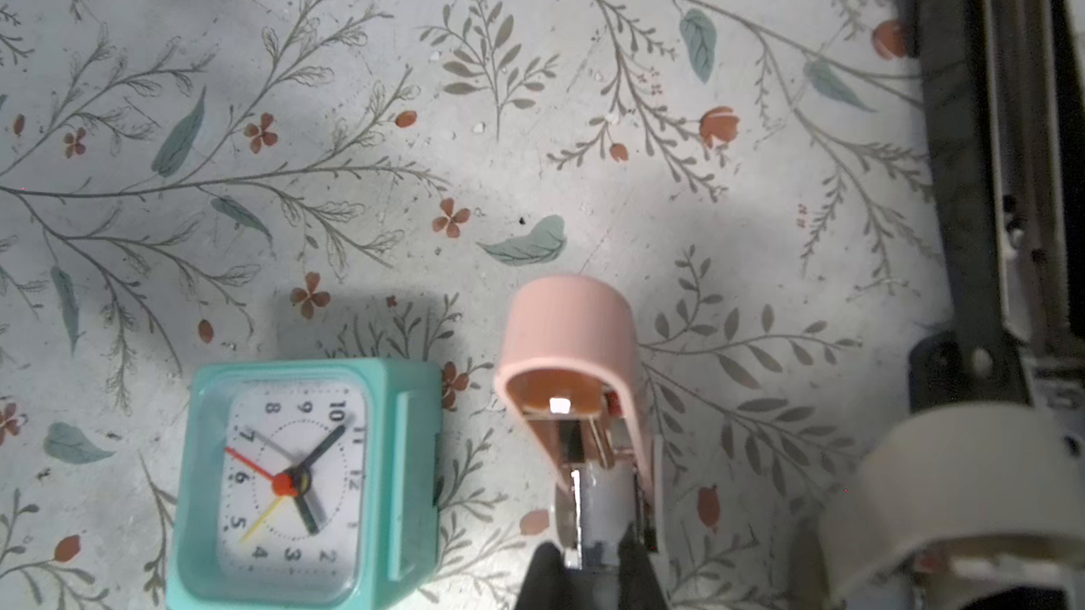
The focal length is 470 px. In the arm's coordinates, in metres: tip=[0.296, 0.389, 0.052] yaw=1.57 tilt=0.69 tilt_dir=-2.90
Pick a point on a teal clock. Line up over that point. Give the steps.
Teal clock: at (305, 530)
Spot straight below the gripper: (587, 570)
Gap right in the image ≈ -0.075 m
Gap up in the image ≈ 0.001 m
Image right, in the arm's axes = (cos(yaw), sin(yaw)) = (cos(1.57), sin(1.57)) = (0.001, 1.000)
Image up, in the arm's axes = (-sin(yaw), cos(yaw)) = (-1.000, 0.001)
Move = gap right · image right + gap up · image up = -0.075 · (0.001, 1.000) + 0.001 · (-1.000, 0.001) = (-0.001, -0.075) m
New position = tip + move = (0.296, 0.389) + (-0.001, -0.075) = (0.295, 0.314) m
Distance to move = √((-0.001)² + (-0.075)²) = 0.075 m
Lined up to begin with (within 0.02 m)? 0.075 ≥ 0.02, so no
